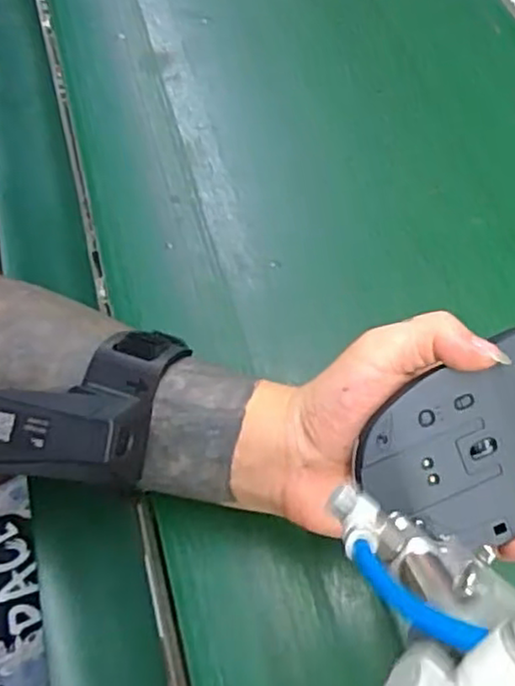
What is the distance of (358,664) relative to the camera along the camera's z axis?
352 millimetres

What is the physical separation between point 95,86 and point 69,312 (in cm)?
26.4

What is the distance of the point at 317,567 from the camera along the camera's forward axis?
14.61 inches

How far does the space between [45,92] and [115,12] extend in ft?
0.308

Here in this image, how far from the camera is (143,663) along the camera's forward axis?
13.94 inches

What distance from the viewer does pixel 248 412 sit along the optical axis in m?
0.318

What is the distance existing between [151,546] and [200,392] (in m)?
0.095

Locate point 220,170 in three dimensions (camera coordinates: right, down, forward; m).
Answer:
(-0.024, -0.131, 0.486)

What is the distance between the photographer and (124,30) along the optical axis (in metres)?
0.548

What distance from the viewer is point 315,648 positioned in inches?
14.09

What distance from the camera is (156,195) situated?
482 mm

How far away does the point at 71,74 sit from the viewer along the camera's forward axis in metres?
0.550

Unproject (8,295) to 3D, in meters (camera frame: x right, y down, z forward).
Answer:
(-0.119, -0.029, 0.360)

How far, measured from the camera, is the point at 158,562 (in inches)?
14.70

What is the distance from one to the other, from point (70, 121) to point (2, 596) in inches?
13.41

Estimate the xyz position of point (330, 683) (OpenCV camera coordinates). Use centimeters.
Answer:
(4.0, 15.9, 35.2)

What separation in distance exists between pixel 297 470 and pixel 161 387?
76 mm
